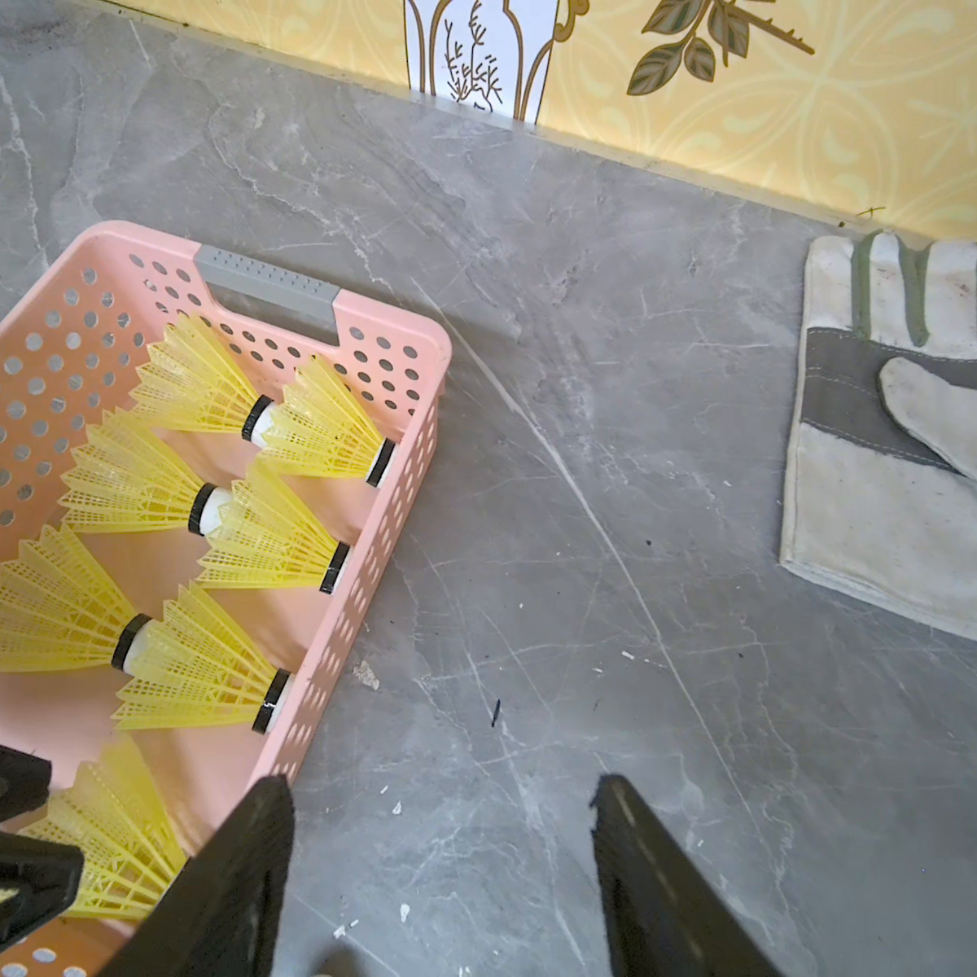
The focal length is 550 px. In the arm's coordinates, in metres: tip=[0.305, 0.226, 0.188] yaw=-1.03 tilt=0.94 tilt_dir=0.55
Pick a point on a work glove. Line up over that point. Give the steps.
Work glove: pixel (908, 440)
Going straight down, the gripper lands at: (442, 800)
Error right in the image ≈ 0.275 m
Error up in the image ≈ 0.177 m
Image right, in the arm's axes = (cos(yaw), sin(yaw)) = (cos(-1.03), sin(-1.03)) = (0.515, -0.857)
Image up, in the arm's axes = (-sin(yaw), cos(yaw)) = (0.857, 0.515)
Move = error right × image right + error up × image up = 0.275 × (0.515, -0.857) + 0.177 × (0.857, 0.515) = (0.293, -0.145) m
Goal = tip + move = (0.305, 0.226) + (0.293, -0.145) = (0.598, 0.081) m
Length of the move = √(0.293² + (-0.145)²) = 0.327 m
Lined up before moving (within 0.02 m)? 0.327 ≥ 0.02, so no
